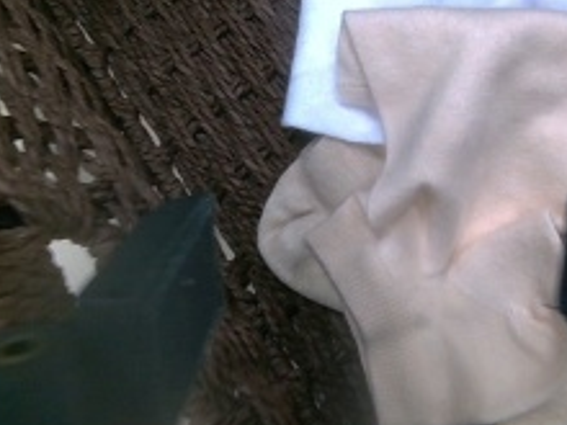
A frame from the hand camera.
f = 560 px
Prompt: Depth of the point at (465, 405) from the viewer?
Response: Its depth is about 161 mm.

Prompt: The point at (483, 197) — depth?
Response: About 165 mm from the camera.

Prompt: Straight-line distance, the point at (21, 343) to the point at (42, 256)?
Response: About 66 mm.

